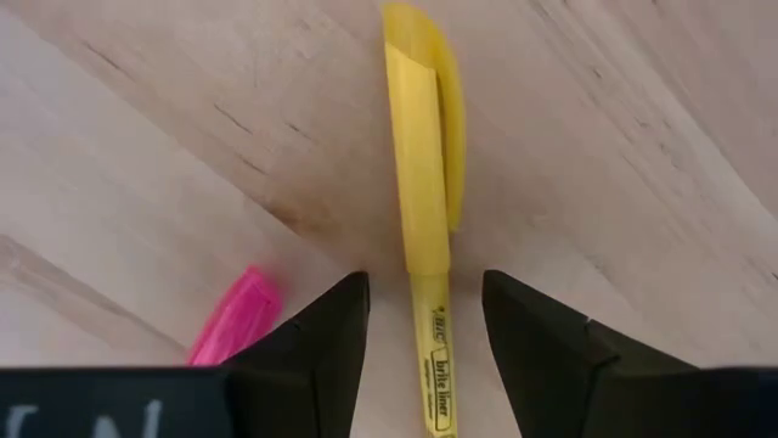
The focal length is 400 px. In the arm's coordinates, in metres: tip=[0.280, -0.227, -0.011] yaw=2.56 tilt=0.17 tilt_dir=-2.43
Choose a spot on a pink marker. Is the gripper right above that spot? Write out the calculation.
Pink marker: at (241, 320)
Going straight down, the gripper lands at: (428, 290)
Offset right in the image ≈ -0.048 m
Offset up in the image ≈ -0.003 m
Image right, in the arm's axes = (cos(yaw), sin(yaw)) = (cos(2.56), sin(2.56)) = (-0.836, 0.549)
Image up, in the arm's axes = (-sin(yaw), cos(yaw)) = (-0.549, -0.836)
Move = offset right × image right + offset up × image up = -0.048 × (-0.836, 0.549) + (-0.003) × (-0.549, -0.836) = (0.042, -0.024) m
Goal = tip + move = (0.280, -0.227) + (0.042, -0.024) = (0.322, -0.251) m
Length of the move = √(0.042² + (-0.024)²) = 0.048 m
Lined up (within 0.02 m)? 0.048 ≥ 0.02, so no
